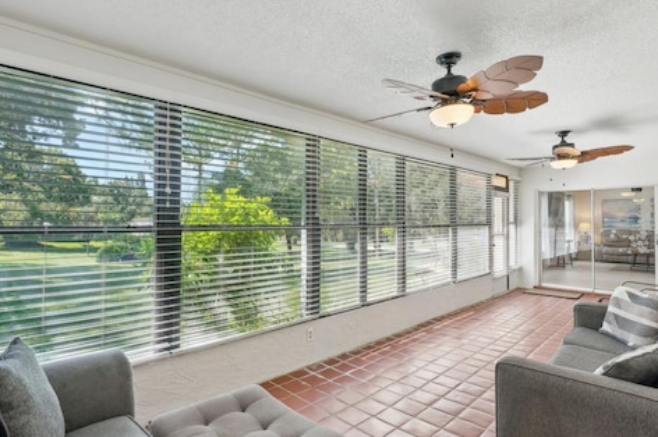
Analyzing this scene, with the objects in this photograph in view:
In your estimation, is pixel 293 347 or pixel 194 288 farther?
pixel 293 347

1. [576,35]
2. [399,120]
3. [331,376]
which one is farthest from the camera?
[399,120]

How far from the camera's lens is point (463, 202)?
20.0 ft

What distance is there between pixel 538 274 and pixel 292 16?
25.0 feet

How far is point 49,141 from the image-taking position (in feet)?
6.74

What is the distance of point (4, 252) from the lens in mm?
1912

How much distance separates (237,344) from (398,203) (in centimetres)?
263

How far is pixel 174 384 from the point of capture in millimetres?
2549

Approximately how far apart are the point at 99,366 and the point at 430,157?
15.2 ft

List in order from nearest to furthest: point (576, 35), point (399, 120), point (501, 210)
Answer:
point (576, 35) → point (399, 120) → point (501, 210)

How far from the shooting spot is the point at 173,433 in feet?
5.14

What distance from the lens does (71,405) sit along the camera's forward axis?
5.22 ft

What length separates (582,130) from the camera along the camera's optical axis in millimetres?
4700

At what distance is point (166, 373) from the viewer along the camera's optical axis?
2.51 metres

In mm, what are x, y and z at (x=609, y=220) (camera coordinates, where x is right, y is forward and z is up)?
(5160, 7227, -34)

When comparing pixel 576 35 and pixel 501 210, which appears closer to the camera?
pixel 576 35

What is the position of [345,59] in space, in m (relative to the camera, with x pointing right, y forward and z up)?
(0.10, 2.54, 1.10)

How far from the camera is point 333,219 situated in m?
3.82

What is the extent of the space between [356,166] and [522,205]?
5.33 m

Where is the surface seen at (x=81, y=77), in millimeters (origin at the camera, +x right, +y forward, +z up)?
(-1527, 2161, 871)

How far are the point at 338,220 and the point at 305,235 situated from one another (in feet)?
1.51

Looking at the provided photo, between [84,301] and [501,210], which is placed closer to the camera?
[84,301]

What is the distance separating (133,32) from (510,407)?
289 centimetres
